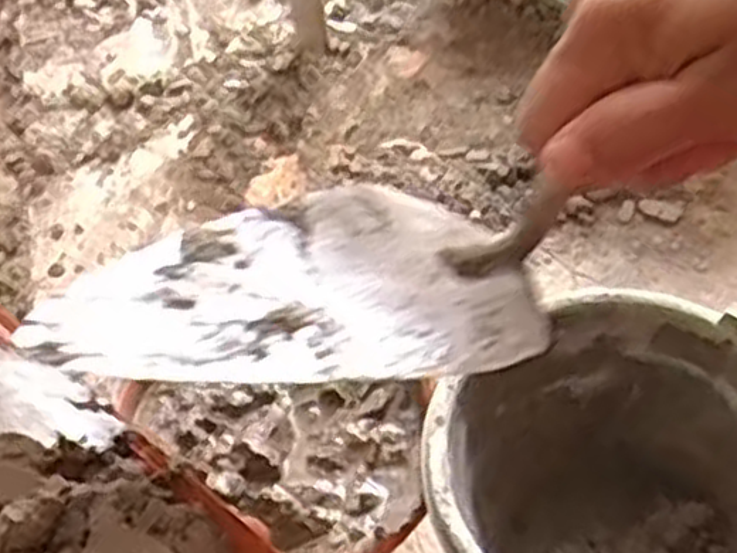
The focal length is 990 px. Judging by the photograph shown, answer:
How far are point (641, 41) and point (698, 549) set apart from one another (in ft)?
1.76

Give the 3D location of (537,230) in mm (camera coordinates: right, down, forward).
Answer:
(54, -15, 316)

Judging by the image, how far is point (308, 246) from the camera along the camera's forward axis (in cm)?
29.6

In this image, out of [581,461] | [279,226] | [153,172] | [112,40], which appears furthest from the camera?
[112,40]

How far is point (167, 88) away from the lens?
3.926 ft

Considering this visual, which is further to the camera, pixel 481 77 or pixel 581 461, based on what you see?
pixel 481 77

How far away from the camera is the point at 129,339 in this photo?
244 millimetres

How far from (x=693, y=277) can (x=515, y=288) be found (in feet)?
2.28

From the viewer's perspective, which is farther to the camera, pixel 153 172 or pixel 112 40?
pixel 112 40

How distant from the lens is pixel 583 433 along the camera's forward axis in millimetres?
791

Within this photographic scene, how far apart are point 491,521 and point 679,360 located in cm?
18.5

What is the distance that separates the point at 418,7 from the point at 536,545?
736 mm

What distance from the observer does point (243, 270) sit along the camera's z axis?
27.9 centimetres

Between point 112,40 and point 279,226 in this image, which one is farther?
point 112,40

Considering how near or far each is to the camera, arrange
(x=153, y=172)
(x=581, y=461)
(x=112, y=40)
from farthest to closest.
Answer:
(x=112, y=40) → (x=153, y=172) → (x=581, y=461)

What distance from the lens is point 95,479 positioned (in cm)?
26.0

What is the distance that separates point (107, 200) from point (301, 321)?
857 millimetres

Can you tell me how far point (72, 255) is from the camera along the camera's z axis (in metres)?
1.03

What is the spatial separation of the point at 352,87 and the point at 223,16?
248mm

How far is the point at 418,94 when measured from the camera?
45.53 inches

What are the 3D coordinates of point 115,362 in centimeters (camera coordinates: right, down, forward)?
(-6.1, 2.1, 23.8)

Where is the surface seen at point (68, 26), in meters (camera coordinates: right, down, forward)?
(-0.400, -0.334, 1.299)

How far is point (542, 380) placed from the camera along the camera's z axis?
0.75 meters
